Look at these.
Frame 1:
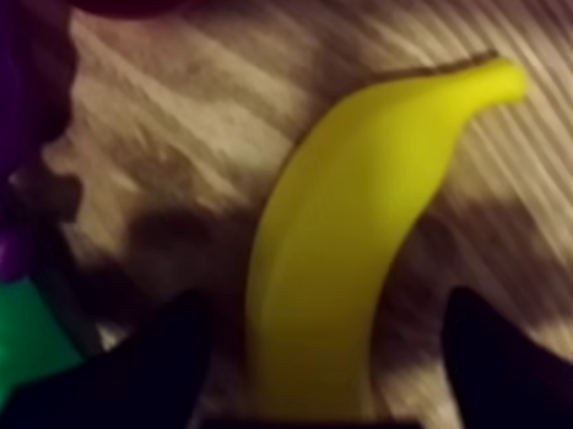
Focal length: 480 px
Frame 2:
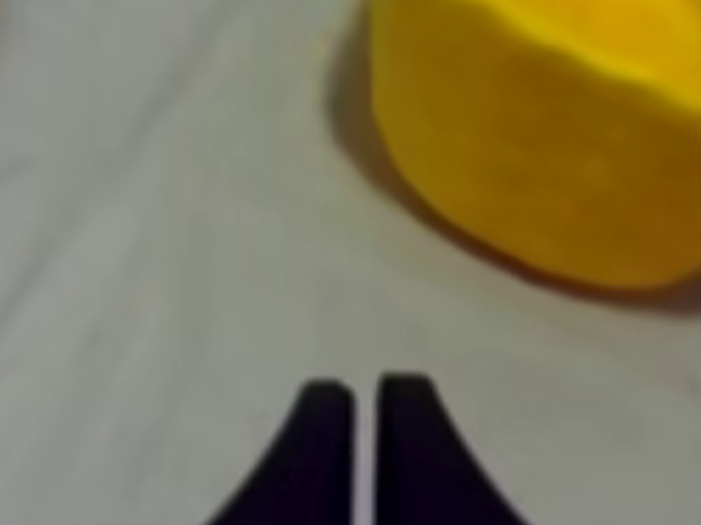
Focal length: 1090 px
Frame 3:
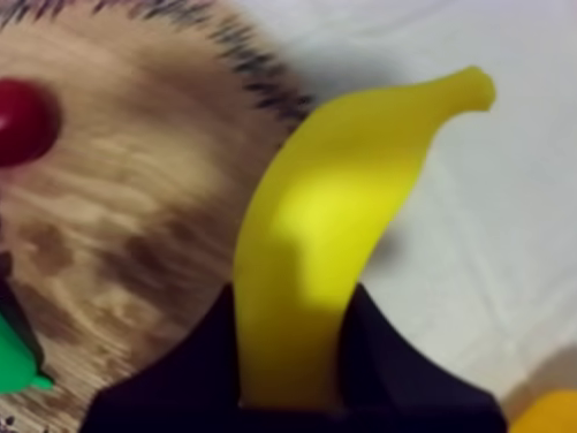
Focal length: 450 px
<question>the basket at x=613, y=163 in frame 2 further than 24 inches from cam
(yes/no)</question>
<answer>No</answer>
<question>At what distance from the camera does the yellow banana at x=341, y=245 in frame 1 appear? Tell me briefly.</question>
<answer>Somewhere near 3.9 inches.</answer>
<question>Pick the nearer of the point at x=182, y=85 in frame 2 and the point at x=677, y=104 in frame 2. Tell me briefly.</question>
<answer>Pretty sure it's the point at x=677, y=104 in frame 2.</answer>
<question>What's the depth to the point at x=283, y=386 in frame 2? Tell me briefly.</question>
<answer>Around 12.8 inches.</answer>
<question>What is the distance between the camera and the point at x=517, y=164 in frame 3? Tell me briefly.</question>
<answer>The depth is 10.8 inches.</answer>
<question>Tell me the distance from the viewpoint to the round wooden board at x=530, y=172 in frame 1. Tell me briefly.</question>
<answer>It's 4.8 inches away.</answer>
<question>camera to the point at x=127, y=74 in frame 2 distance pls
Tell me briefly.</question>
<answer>Roughly 14.8 inches.</answer>
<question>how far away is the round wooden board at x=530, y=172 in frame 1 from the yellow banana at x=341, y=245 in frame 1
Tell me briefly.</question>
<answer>Somewhere around 2.5 inches.</answer>
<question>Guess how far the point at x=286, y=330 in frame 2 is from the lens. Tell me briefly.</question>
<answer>I'd estimate 13.2 inches.</answer>
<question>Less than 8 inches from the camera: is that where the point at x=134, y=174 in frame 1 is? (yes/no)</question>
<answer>Yes</answer>
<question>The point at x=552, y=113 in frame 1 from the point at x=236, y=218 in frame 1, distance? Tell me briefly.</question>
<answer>Just about 3.7 inches.</answer>
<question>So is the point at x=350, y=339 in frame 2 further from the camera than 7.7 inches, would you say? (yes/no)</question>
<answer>Yes</answer>
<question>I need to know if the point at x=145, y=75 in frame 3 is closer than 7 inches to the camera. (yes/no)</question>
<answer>No</answer>
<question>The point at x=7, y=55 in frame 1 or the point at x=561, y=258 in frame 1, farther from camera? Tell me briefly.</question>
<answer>The point at x=561, y=258 in frame 1, it's more distant.</answer>
